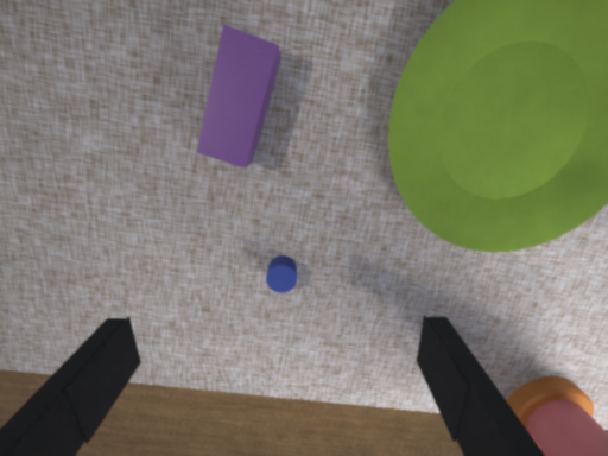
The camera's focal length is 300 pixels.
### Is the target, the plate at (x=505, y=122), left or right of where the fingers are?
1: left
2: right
2

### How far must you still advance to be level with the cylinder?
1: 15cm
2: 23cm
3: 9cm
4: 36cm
1

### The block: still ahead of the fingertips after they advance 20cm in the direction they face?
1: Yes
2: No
2

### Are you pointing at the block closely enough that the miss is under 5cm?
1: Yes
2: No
2

